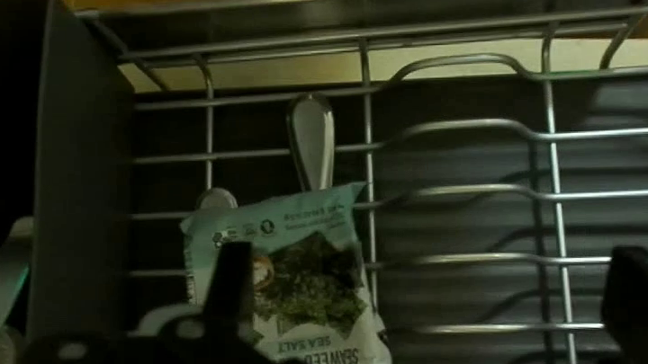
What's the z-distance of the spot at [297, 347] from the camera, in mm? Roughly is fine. The depth is 294mm.
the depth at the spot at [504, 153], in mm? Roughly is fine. 345mm or so.
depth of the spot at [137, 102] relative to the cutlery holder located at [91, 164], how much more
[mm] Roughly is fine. My estimate is 70mm.
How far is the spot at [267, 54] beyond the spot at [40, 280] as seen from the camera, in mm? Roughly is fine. 101mm.
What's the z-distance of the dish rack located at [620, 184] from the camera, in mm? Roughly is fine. 338mm.
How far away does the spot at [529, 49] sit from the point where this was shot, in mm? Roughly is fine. The spot at [529, 49] sits about 390mm away.
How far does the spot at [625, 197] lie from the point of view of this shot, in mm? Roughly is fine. Maybe 337mm.
